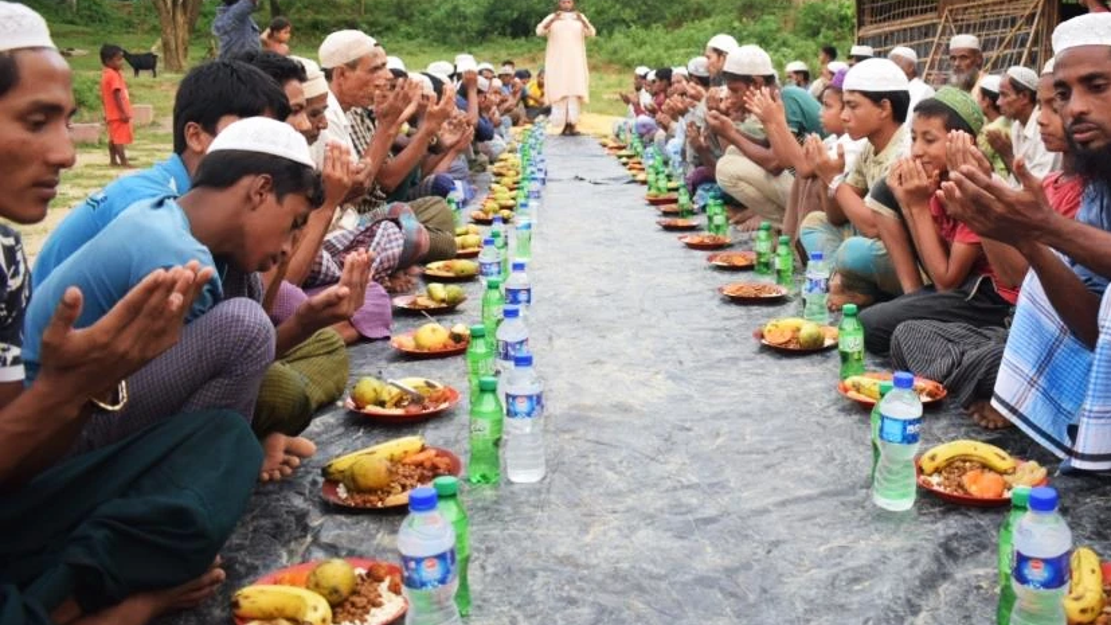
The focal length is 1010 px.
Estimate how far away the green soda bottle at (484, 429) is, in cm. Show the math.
Opposite edges: (487, 375), (483, 485)
Physical size ≈ 34.6 cm
Size in pixels = √((487 - 483)² + (485 - 375)²) = 110 px
Distance = focal length × physical size / size in pixels = 1010 × 34.6 / 110 = 317.7 cm
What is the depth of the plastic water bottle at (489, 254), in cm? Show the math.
Opposite edges: (491, 229), (493, 279)
Physical size ≈ 28.9 cm
Size in pixels = √((493 - 491)² + (279 - 229)²) = 50 px
Distance = focal length × physical size / size in pixels = 1010 × 28.9 / 50 = 583.8 cm
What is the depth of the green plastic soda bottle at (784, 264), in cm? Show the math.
Opposite edges: (784, 235), (784, 287)
Physical size ≈ 30.9 cm
Size in pixels = 287 - 235 = 52 px
Distance = focal length × physical size / size in pixels = 1010 × 30.9 / 52 = 600.2 cm
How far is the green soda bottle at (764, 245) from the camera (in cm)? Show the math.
Opposite edges: (763, 223), (763, 274)
Physical size ≈ 31.9 cm
Size in pixels = 274 - 223 = 51 px
Distance = focal length × physical size / size in pixels = 1010 × 31.9 / 51 = 631.7 cm
